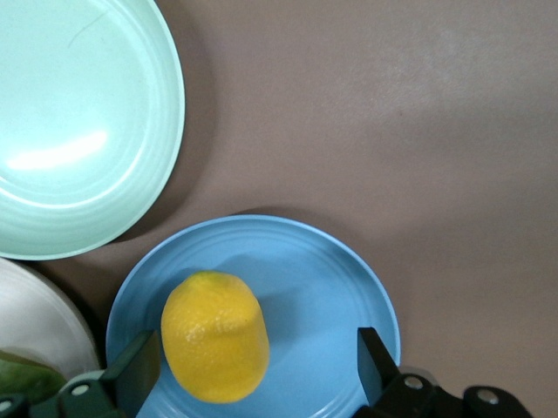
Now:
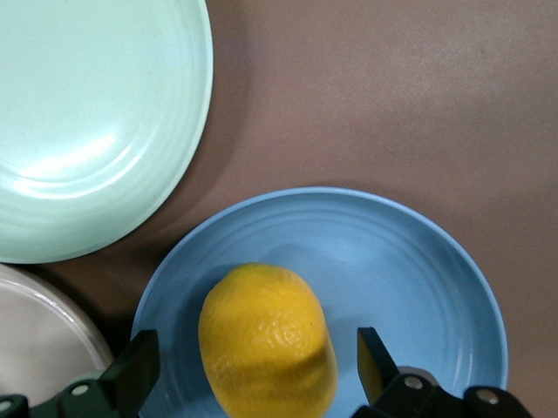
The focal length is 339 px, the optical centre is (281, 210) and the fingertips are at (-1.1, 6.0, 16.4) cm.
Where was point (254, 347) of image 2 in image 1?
[201, 335]
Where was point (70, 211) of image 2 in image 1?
[62, 217]
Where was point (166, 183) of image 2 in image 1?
[146, 199]
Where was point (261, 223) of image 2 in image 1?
[218, 238]
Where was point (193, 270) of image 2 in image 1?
[162, 271]
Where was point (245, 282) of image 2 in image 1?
[198, 286]
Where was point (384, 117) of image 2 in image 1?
[322, 159]
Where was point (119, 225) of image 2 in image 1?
[104, 233]
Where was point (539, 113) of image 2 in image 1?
[441, 165]
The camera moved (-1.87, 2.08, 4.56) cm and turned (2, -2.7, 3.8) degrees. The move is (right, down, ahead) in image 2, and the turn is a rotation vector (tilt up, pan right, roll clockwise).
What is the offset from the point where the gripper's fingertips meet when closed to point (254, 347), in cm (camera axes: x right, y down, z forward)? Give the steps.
Match in image 1: (201, 335)
Lens distortion: small
Corrected for the turn = (201, 335) rotated by (-2, 2.7, -3.8) degrees = (226, 352)
Disparity in x = 226 − 254 = -28 px
Pixels from centre = 226 − 281 = -55 px
Depth = (focal length × move right − pixels from centre × move ahead) ÷ disparity = (339 × (-1.87) − (-55) × 4.56) ÷ (-28) = (-633.93 − (-250.8)) ÷ (-28) = -383.13 ÷ (-28) = 13.7 cm
Right of the camera = (x − centre x) × depth ÷ focal length = (254 − 281) × 13.7 ÷ 339 = -1.1 cm
Down from the camera = (y − centre y) × depth ÷ focal length = (347 − 210) × 13.7 ÷ 339 = 5.5 cm
Offset = (right, down, depth) − fingertips = (-1.1, 5.5, 13.7) − (-1.1, 6.0, 16.4) = (0.0, -0.5, -2.7) cm
Between the fingers? maybe
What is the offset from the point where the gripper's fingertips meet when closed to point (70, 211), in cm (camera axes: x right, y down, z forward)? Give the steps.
Match in image 1: (62, 217)
Lens distortion: small
Corrected for the turn = (62, 217) rotated by (-2, 2.7, -3.8) degrees = (85, 242)
Disparity in y = 242 − 211 = 31 px
Pixels from centre = 242 − 210 = 32 px
Depth = (focal length × move down − pixels from centre × move ahead) ÷ disparity = (339 × 2.08 − 32 × 4.56) ÷ 31 = (705.12 − 145.92) ÷ 31 = 559.2 ÷ 31 = 18.0 cm
Right of the camera = (x − centre x) × depth ÷ focal length = (70 − 281) × 18.0 ÷ 339 = -11.2 cm
Down from the camera = (y − centre y) × depth ÷ focal length = (211 − 210) × 18.0 ÷ 339 = 0.1 cm
Offset = (right, down, depth) − fingertips = (-11.2, 0.1, 18.0) − (-1.1, 6.0, 16.4) = (-10.1, -5.9, 1.6) cm
Between the fingers? no
